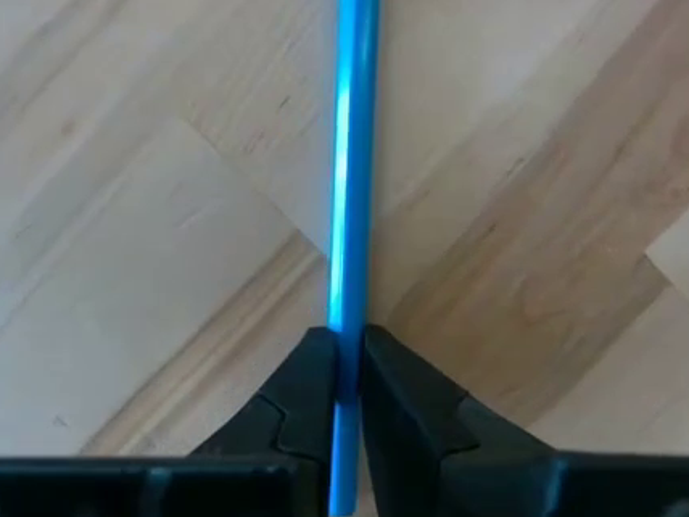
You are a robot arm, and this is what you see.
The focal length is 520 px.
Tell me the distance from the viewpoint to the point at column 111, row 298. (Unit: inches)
3.7

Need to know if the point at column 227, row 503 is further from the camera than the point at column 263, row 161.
no

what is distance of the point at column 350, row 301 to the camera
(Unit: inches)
3.8

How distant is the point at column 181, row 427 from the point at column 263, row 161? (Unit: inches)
2.2

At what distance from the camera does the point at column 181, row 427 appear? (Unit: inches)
4.0

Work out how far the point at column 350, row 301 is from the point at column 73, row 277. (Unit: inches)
2.0

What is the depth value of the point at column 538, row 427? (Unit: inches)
4.4

